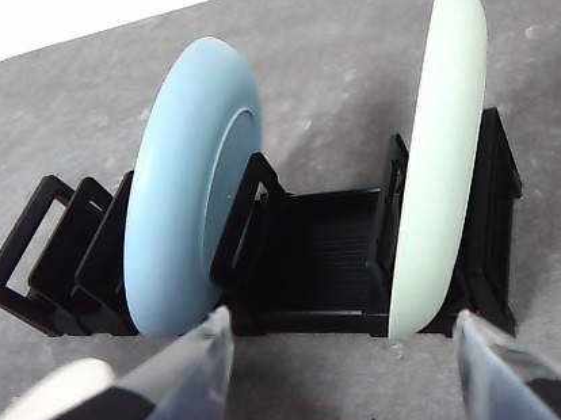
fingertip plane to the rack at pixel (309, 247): 317 mm
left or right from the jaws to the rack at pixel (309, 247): Left
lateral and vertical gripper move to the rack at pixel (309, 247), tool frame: Left: 27 mm and down: 124 mm
